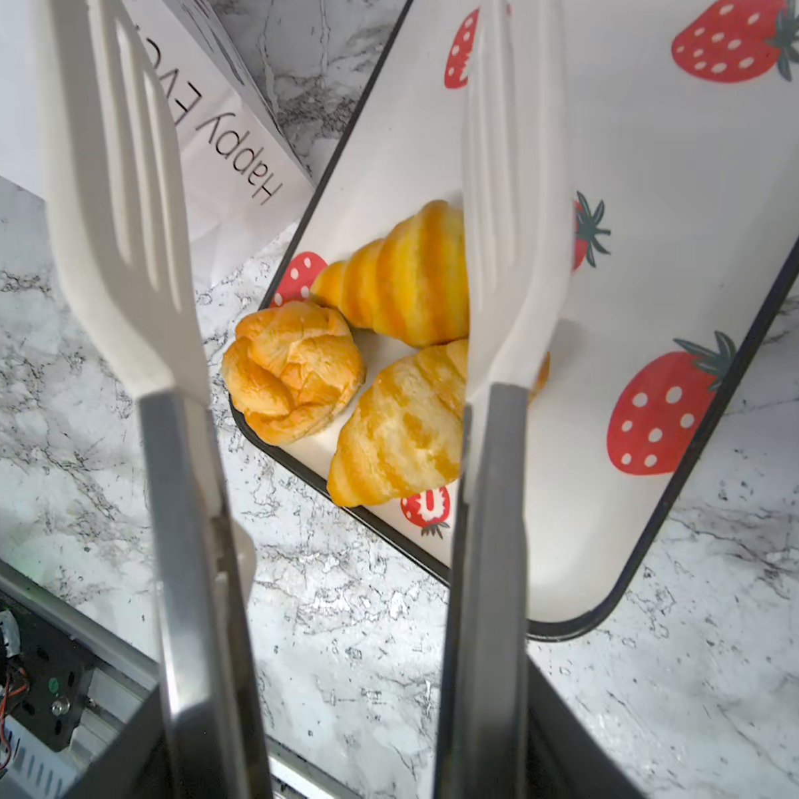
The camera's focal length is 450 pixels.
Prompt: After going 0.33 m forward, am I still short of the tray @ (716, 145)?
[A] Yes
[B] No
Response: B

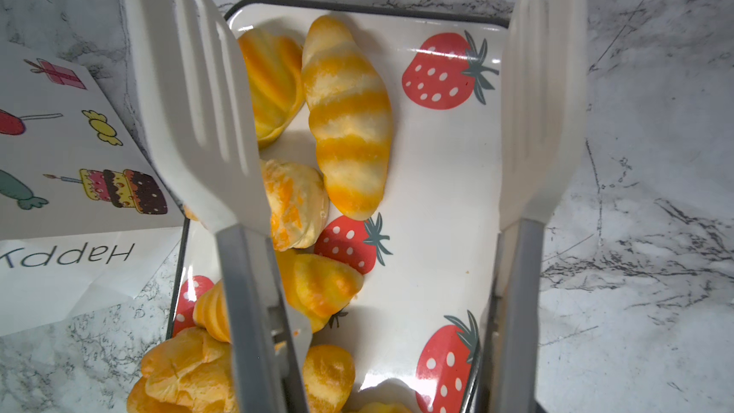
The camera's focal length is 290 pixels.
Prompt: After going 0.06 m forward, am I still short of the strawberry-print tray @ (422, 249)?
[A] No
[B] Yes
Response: B

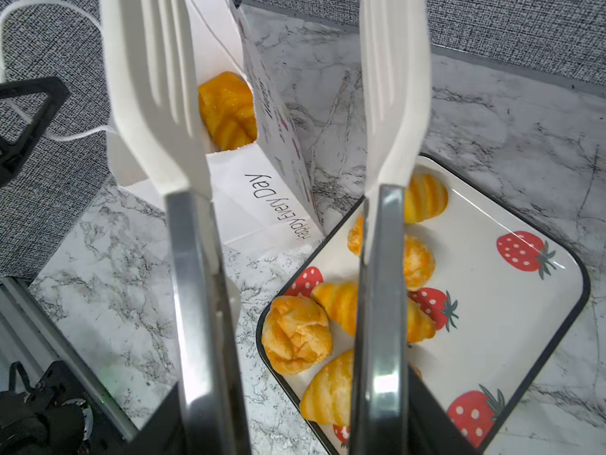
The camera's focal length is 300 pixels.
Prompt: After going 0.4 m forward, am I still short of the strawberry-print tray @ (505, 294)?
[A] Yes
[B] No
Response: B

